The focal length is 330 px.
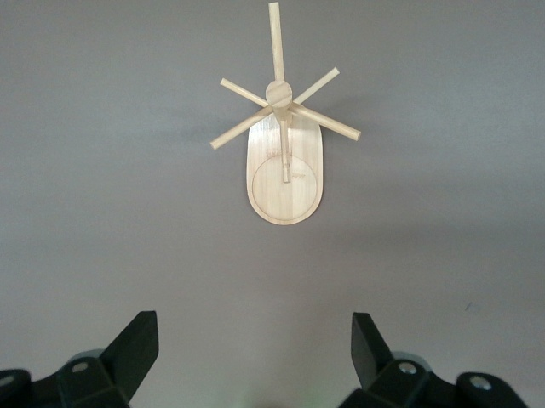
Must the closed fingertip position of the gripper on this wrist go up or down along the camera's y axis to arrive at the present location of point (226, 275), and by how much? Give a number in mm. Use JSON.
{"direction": "down", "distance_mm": 71}

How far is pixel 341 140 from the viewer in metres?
0.591

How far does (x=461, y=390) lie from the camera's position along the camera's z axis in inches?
3.78

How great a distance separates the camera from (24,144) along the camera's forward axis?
61.4 cm

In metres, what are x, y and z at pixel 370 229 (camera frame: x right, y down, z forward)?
(0.179, 0.042, 0.617)

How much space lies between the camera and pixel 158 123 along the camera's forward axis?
59.7 centimetres

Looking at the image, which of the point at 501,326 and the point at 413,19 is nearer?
the point at 413,19

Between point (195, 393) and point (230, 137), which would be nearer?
point (230, 137)

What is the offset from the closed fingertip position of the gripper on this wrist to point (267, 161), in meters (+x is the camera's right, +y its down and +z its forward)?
(-0.003, -0.146, 0.428)

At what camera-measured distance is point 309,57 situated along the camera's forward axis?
22.40 inches

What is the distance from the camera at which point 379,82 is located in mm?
571

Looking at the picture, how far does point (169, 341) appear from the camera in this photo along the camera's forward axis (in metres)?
0.674

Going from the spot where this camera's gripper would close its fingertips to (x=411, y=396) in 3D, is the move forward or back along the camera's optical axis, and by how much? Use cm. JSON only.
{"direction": "back", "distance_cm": 7.2}

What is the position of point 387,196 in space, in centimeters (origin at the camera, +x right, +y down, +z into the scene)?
(20.5, -2.0, 60.5)

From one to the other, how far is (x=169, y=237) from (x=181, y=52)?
33.8 centimetres

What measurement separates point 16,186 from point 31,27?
28.9 cm

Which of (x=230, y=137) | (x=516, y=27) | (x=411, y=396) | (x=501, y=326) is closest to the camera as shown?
(x=411, y=396)

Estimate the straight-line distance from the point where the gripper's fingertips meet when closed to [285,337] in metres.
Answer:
0.538

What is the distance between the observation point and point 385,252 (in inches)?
24.51

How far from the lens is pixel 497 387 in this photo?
94 millimetres

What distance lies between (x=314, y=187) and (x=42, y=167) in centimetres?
51.5

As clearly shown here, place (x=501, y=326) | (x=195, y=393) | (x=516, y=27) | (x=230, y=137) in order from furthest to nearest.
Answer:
(x=195, y=393)
(x=501, y=326)
(x=516, y=27)
(x=230, y=137)

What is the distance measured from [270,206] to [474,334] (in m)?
0.475

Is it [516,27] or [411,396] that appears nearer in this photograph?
[411,396]

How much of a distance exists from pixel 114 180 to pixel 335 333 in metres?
0.521

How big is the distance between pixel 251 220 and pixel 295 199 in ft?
0.306

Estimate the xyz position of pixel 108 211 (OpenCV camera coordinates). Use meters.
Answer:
(-0.320, 0.007, 0.630)
